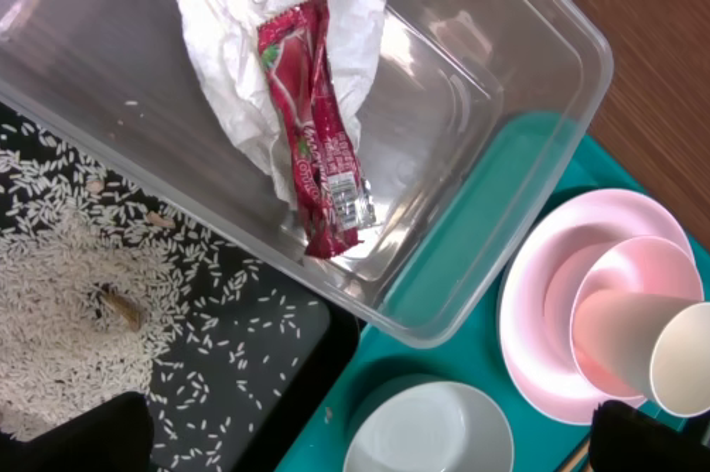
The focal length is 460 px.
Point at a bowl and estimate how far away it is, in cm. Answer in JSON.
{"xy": [430, 452], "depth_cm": 34.5}
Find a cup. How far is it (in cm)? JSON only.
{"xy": [662, 339], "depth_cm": 28.0}
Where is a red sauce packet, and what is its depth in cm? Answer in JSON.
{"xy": [333, 198], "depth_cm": 26.7}
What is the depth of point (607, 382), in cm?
32.5
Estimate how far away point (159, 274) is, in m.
0.28
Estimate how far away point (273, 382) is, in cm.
31.1
